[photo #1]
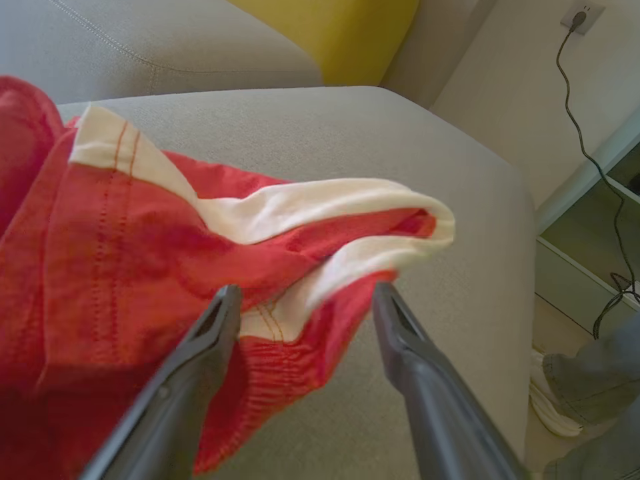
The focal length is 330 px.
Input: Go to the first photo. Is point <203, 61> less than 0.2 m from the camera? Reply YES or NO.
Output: NO
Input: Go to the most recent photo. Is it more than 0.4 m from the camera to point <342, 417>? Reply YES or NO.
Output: NO
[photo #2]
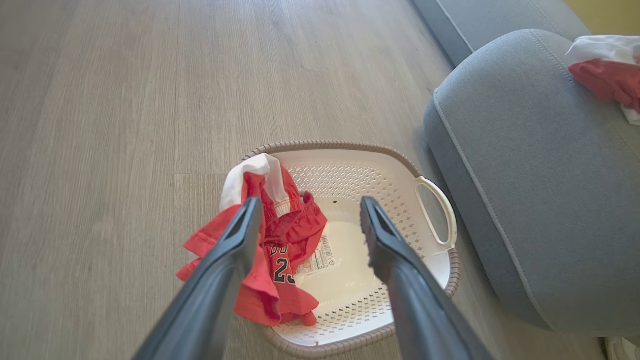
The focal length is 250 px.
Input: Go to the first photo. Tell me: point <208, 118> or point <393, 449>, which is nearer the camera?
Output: point <393, 449>
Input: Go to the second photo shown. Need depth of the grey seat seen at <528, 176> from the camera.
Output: 0.433 m
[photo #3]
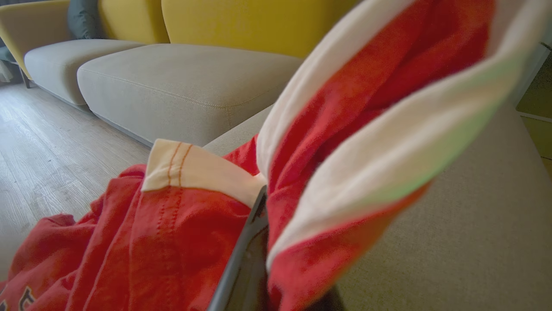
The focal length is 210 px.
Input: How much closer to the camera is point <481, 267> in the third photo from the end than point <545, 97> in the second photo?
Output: 0.100 m
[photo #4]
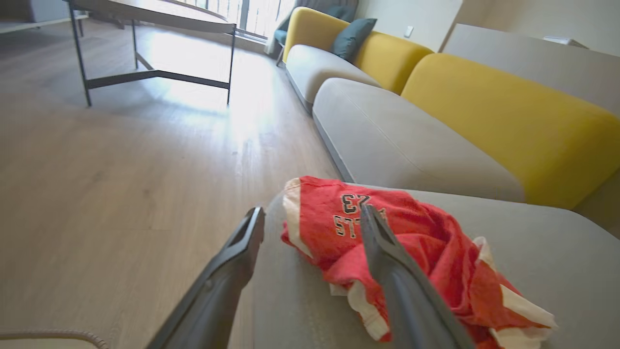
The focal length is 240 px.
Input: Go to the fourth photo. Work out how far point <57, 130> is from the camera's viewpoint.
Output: 0.888 m
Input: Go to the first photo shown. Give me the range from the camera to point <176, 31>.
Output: 0.496 m
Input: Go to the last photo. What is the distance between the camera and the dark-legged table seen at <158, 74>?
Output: 1.321 m
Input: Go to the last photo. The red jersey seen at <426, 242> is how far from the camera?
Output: 0.232 m
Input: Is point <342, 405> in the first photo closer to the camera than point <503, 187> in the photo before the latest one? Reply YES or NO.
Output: YES
